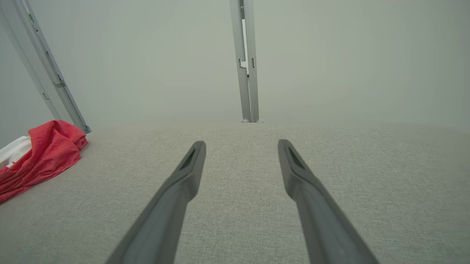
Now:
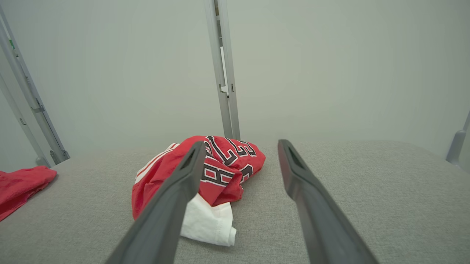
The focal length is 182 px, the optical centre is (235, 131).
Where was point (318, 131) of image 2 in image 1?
[344, 113]
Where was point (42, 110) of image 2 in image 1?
[63, 85]
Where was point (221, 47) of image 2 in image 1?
[242, 20]
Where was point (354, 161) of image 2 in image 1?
[391, 146]
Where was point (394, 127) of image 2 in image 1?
[431, 112]
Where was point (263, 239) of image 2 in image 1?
[290, 225]
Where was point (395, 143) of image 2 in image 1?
[438, 129]
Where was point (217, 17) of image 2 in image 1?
out of view
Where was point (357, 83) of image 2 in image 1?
[395, 61]
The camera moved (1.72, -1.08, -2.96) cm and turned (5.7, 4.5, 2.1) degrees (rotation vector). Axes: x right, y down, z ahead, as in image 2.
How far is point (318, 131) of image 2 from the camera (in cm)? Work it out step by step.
In image 1: (344, 113)
Lens distortion: small
Corrected for the turn = (344, 113) rotated by (-5.7, -4.5, -2.1) degrees = (324, 128)
Parallax in x = 324 - 318 = 6 px, too small to triangulate
Estimated depth ~ 78.8 cm
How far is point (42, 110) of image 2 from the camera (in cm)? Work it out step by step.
In image 1: (63, 85)
Lens distortion: too large to triangulate
Estimated depth ~ 96.2 cm
